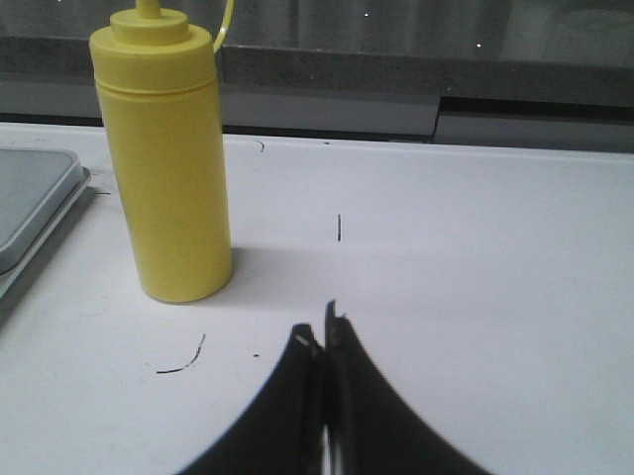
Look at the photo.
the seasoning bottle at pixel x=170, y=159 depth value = 26.1 centimetres
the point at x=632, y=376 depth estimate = 29.2 centimetres
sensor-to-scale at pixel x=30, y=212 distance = 33.8 centimetres
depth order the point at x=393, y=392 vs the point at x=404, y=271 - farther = the point at x=404, y=271
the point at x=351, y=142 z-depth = 53.4 centimetres
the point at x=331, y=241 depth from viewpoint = 38.8 centimetres
